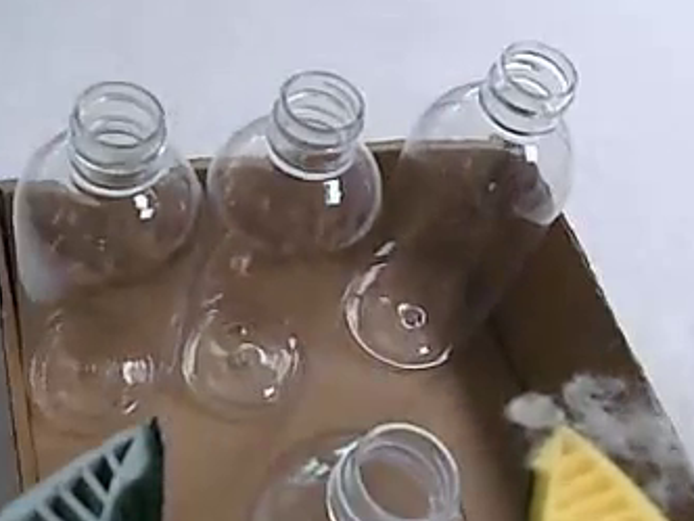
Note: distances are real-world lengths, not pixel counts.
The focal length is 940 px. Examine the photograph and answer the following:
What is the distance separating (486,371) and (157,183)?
0.146 m

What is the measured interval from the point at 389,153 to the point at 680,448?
11.0 cm

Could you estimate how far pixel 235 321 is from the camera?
0.808 feet

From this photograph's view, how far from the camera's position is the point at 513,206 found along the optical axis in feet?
0.777

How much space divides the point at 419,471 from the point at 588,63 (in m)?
0.281

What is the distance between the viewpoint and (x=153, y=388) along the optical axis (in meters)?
0.274

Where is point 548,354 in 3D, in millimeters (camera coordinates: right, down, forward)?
(60, 28, 292)

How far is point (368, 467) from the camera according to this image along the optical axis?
0.539ft

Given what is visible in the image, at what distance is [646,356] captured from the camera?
0.328 metres

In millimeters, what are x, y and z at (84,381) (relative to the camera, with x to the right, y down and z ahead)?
(-76, 35, 266)

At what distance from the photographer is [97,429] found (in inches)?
10.36

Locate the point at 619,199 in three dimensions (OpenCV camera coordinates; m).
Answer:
(0.100, -0.023, 0.365)

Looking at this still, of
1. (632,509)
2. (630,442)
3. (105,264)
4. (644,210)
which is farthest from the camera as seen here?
(644,210)

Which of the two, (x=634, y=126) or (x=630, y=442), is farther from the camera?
(x=634, y=126)

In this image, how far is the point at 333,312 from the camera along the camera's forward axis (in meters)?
0.306

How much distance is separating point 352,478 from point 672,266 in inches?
8.83

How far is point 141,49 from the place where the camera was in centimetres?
35.3

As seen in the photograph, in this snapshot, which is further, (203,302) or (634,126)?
(634,126)

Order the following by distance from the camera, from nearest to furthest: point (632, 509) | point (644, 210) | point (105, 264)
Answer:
point (632, 509), point (105, 264), point (644, 210)

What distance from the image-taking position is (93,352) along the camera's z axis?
0.270m

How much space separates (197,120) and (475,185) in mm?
141

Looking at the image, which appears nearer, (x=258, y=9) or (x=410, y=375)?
(x=410, y=375)

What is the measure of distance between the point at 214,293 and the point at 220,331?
18 millimetres
